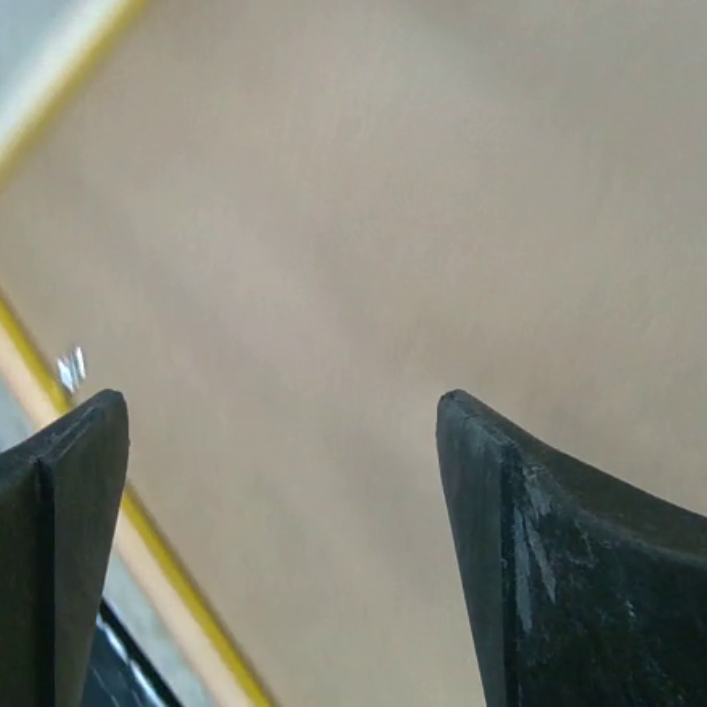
the hardboard backing at (543, 172) ahead of fingertips along the gripper's axis - 8.1 cm
sideways alignment to the hardboard backing at (543, 172) - Right by 7.6 cm
